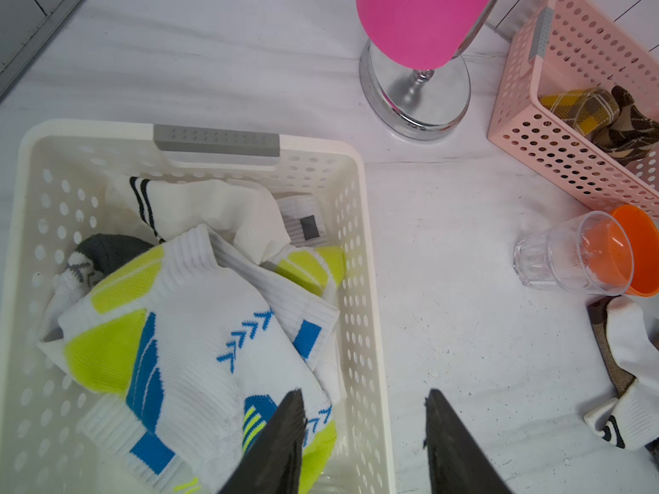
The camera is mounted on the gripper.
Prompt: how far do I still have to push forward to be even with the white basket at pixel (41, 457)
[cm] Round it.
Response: 3 centimeters

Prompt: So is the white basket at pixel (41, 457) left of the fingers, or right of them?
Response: Left

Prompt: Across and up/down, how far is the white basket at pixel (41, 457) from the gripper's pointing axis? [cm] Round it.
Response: Left by 17 centimeters / down by 8 centimeters

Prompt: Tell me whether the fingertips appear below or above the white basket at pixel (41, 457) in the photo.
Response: Above

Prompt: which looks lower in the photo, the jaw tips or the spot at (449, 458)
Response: The spot at (449, 458)

